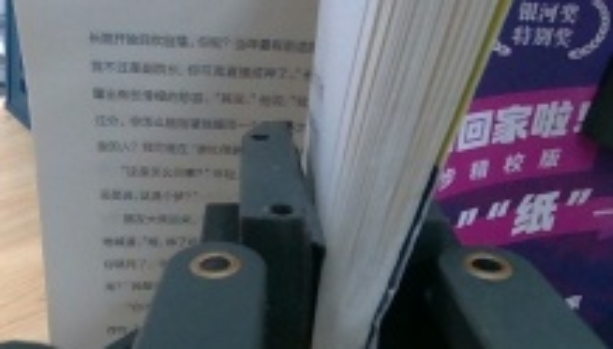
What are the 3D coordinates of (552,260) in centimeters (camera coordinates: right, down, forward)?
(6.7, 2.3, 16.9)

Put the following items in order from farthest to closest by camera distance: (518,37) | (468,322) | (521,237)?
(521,237) → (518,37) → (468,322)

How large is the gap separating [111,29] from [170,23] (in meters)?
0.014

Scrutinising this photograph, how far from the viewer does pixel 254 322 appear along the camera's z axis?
0.065 metres

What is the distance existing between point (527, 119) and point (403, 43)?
9.5 cm

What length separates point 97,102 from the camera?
0.509 feet

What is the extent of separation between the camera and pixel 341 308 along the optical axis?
0.080 m

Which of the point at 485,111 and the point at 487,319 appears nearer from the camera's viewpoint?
the point at 487,319

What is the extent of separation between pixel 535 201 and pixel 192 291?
0.379 feet

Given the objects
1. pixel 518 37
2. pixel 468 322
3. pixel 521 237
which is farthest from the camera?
pixel 521 237

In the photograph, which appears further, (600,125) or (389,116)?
(600,125)

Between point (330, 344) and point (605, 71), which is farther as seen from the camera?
point (605, 71)

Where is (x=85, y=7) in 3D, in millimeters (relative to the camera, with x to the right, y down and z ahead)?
(-53, -40, 144)

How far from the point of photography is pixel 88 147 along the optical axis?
0.526 feet

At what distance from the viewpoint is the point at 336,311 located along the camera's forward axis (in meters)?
0.081

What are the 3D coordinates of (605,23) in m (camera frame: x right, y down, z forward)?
(0.069, -0.035, 0.144)

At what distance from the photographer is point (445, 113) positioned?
0.069 meters

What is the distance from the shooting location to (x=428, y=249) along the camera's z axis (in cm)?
8.3

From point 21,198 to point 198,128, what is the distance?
275 millimetres

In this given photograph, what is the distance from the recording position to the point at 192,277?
0.237ft

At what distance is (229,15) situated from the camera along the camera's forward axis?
149mm

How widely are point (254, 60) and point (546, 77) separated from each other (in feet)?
0.231

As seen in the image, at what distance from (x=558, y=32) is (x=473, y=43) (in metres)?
0.089
